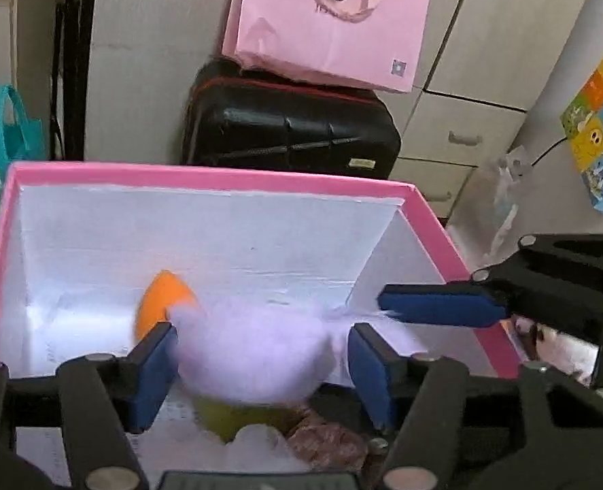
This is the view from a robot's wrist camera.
- From the camera's point of view, how much farther is point (568, 156) than point (480, 399)?
1. 1.907 m
2. 0.986 m
3. 0.510 m
- 2
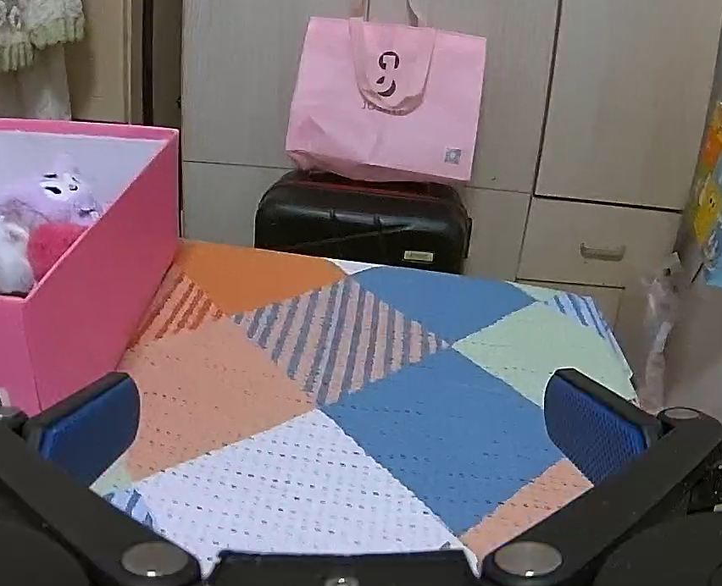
- From the camera's point of view, how much farther is point (204, 173) than point (581, 400)?
1. 1.113 m
2. 2.197 m
3. 4.339 m
4. 8.570 m
- 1
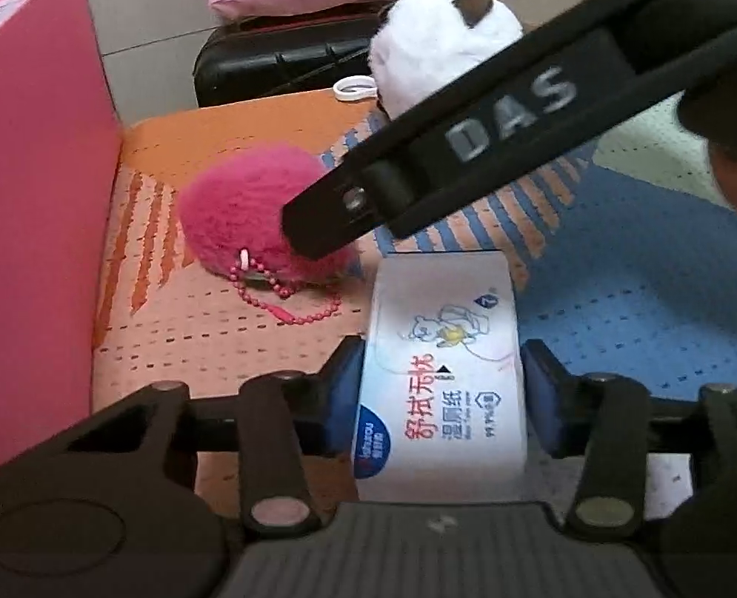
- From the camera's point of view, how much farther is point (263, 159) than point (533, 70)?
1. 0.061 m
2. 0.116 m
- 2
